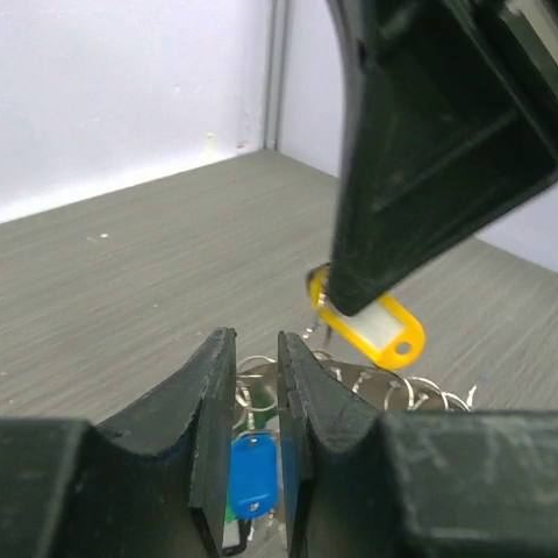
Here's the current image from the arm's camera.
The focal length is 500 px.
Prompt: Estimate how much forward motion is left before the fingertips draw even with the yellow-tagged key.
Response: Approximately 18 millimetres.

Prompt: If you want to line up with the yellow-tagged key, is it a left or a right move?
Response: Right.

